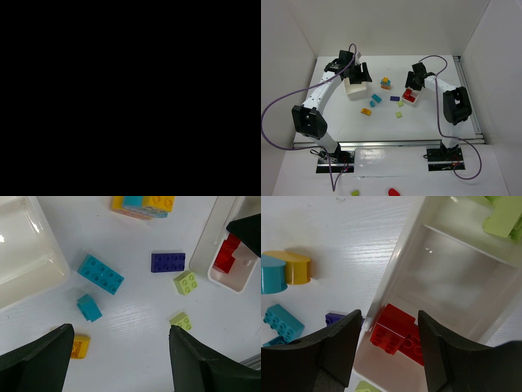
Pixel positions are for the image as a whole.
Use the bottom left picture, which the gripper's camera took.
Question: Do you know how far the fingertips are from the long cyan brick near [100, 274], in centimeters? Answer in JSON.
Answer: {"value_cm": 18.3}

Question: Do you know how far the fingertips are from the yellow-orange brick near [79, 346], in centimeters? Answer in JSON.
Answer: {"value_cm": 20.4}

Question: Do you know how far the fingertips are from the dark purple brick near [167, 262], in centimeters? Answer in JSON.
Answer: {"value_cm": 25.1}

